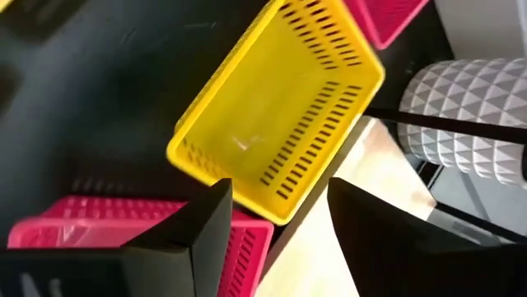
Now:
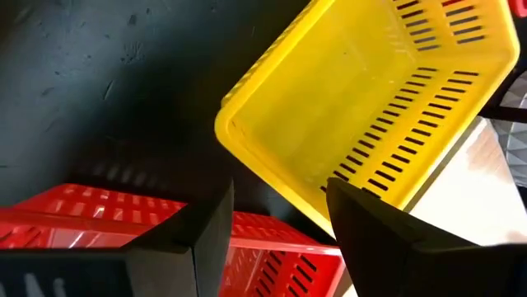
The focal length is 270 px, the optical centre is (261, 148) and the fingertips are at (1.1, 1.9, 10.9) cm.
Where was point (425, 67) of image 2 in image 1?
[331, 81]
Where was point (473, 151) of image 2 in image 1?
[367, 142]
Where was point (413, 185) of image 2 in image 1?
[317, 173]
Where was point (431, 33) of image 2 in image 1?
[329, 58]
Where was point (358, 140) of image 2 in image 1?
[286, 141]
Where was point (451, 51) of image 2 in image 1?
[344, 71]
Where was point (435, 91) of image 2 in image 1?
[336, 101]
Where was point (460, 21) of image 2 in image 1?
[345, 52]
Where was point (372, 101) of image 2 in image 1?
[294, 109]
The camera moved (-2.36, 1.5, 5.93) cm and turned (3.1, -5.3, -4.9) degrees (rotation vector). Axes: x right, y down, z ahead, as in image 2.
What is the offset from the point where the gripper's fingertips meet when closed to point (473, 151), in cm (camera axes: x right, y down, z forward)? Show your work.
Match in image 1: (367, 142)
Lens distortion: small
With the camera's turn undone = (367, 142) rotated by (-3.1, 5.3, 4.9) degrees = (397, 167)
Parallax in x = 397 - 473 = -76 px
Pixels from centre = 397 - 261 = 136 px
Depth = (focal length * move right - pixels from centre * move ahead) / parallax = (270 * (-2.36) - 136 * 5.93) / (-76) = (-637.2 - 806.48) / (-76) = -1443.68 / (-76) = 19.0 cm
Right of the camera: about 15.1 cm
Down from the camera: about 0.2 cm
Offset = (right, down, depth) - fingertips = (15.1, 0.2, 19.0) - (1.1, 1.9, 10.9) = (14.0, -1.7, 8.1) cm
Between the fingers? no
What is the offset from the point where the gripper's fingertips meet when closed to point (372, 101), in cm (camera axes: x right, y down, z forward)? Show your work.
Match in image 1: (294, 109)
Lens distortion: small
With the camera's turn undone = (294, 109) rotated by (-3.1, 5.3, 4.9) degrees = (322, 127)
Parallax in x = 322 - 372 = -50 px
Pixels from centre = 322 - 261 = 61 px
Depth = (focal length * move right - pixels from centre * move ahead) / parallax = (270 * (-2.36) - 61 * 5.93) / (-50) = (-637.2 - 361.73) / (-50) = -998.93 / (-50) = 20.0 cm
Right of the camera = (x - centre x) * depth / focal length = (372 - 261) * 20.0 / 270 = 8.2 cm
Down from the camera = (y - centre y) * depth / focal length = (101 - 148) * 20.0 / 270 = -3.5 cm
Offset = (right, down, depth) - fingertips = (8.2, -3.5, 20.0) - (1.1, 1.9, 10.9) = (7.1, -5.4, 9.1) cm
Between the fingers? no
